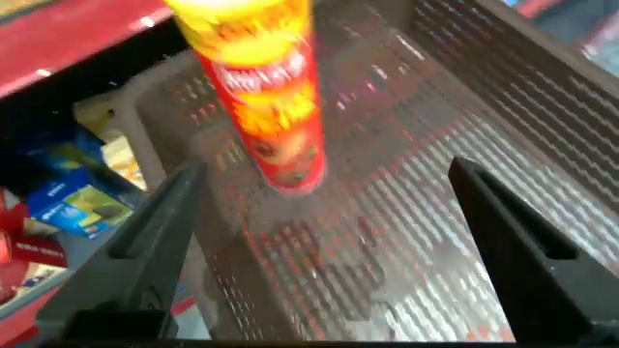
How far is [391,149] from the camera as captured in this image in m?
0.327

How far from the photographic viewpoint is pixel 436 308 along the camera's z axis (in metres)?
0.267

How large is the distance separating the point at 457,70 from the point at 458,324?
0.260 metres

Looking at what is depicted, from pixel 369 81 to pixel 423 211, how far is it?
0.158 m

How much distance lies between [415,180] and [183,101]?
0.245 meters

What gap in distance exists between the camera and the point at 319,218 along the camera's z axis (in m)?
0.303

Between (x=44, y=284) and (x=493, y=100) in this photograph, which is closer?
(x=493, y=100)

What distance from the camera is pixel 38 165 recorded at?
0.564 metres

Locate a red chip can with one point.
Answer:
(261,97)

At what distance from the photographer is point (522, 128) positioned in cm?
32.0

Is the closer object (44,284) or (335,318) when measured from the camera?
(335,318)

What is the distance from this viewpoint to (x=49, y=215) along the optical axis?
1.633ft

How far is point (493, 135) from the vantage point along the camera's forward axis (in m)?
0.326

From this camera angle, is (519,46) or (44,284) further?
(44,284)

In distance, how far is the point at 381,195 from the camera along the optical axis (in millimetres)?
309

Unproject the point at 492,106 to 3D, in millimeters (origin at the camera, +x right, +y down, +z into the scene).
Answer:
(195, -71, 335)

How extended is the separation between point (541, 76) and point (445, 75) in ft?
0.304

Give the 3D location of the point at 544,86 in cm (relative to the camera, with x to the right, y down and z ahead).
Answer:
(21.8, -8.1, 29.1)
